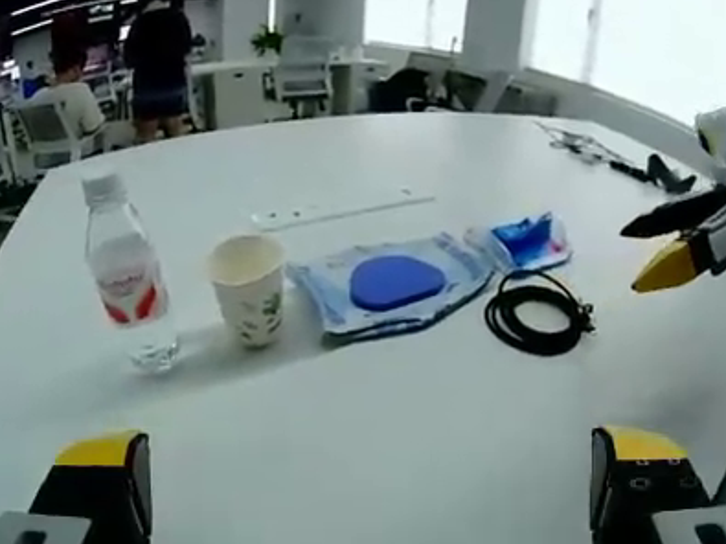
1. In Hebrew reading order, which of the paper cup or the bottle seen at 122,258 would be read last?
The bottle
2. Where would you grab the paper cup, its left or right side, to pull it out toward the nearest side edge of the image?
Left
3. If the bottle seen at 122,258 were packed so it is in the same image column as the blue disc, would that mean pushing it left?
No
4. If this photo were converted to a disparity image with closer points shown lighter, which would be darker, the bottle seen at 122,258 or the blue disc?
The blue disc
